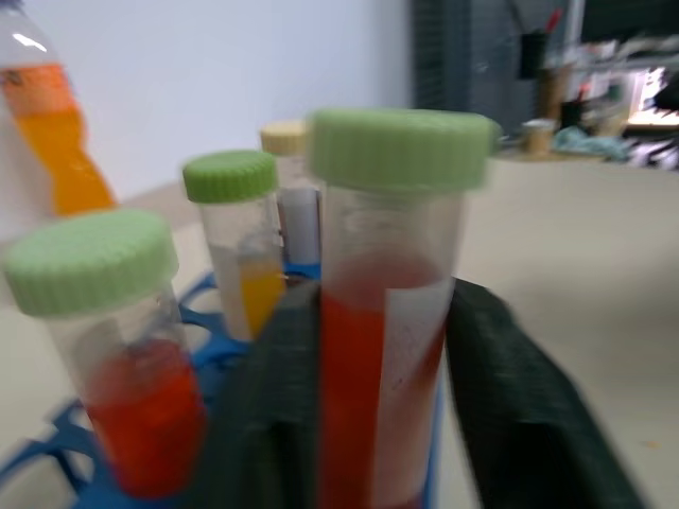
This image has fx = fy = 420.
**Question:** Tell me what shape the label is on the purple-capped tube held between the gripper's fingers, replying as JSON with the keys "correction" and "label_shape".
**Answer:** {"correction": "The cap of the held tube is light green, not purple.", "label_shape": "rectangular"}

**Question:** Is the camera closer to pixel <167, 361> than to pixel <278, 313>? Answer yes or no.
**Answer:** no

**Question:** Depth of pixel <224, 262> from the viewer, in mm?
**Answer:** about 164 mm

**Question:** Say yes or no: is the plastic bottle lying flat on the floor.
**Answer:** No, it isn't.

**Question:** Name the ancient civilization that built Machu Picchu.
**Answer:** The Inca

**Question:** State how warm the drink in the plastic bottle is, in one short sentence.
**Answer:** I can't tell the drink's temperature from a photo.

